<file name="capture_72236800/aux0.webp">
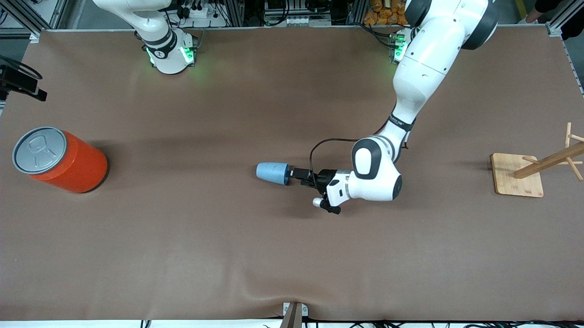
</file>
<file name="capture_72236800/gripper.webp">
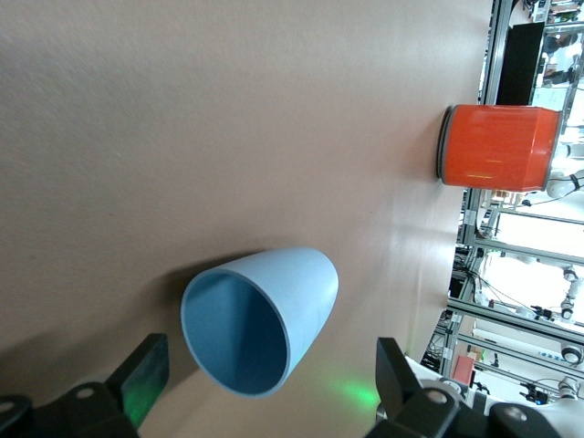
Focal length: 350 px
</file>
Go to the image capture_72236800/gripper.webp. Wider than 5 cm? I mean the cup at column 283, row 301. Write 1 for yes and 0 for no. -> 1
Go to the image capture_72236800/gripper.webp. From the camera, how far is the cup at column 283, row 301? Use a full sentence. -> The cup at column 283, row 301 is at a depth of 18.7 cm.
